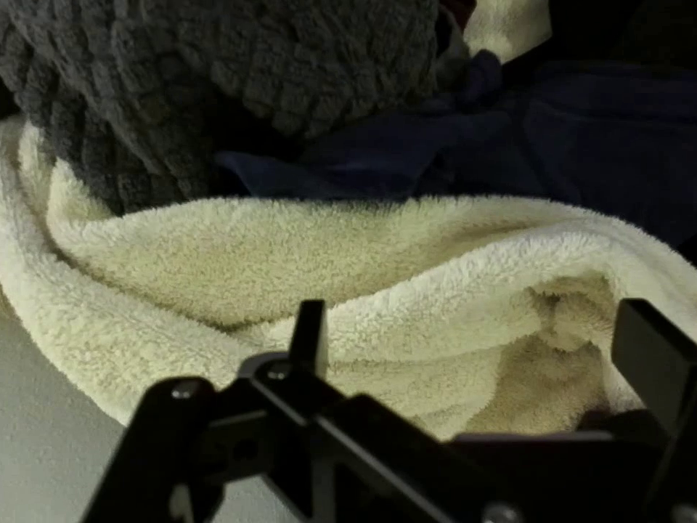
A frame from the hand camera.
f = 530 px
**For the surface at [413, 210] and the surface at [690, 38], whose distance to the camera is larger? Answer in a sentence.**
In this photo, of the surface at [413, 210] and the surface at [690, 38], the more distant one is the surface at [690, 38].

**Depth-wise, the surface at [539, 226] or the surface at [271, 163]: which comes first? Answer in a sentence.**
Of the surface at [539, 226] and the surface at [271, 163], nearest the camera position is the surface at [271, 163].

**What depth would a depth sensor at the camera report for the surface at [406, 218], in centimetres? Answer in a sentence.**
Seen from the camera, the surface at [406, 218] lies at a depth of 21.9 cm.

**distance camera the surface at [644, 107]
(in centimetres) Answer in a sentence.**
The surface at [644, 107] sits 27.0 cm from the camera.

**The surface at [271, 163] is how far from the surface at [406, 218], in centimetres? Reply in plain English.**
Straight-line distance, the surface at [406, 218] to the surface at [271, 163]: 5.8 cm.

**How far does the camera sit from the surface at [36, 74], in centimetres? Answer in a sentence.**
The surface at [36, 74] sits 22.7 cm from the camera.

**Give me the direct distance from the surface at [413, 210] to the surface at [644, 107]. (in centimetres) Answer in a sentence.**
Going straight from the surface at [413, 210] to the surface at [644, 107] covers 14.8 cm.

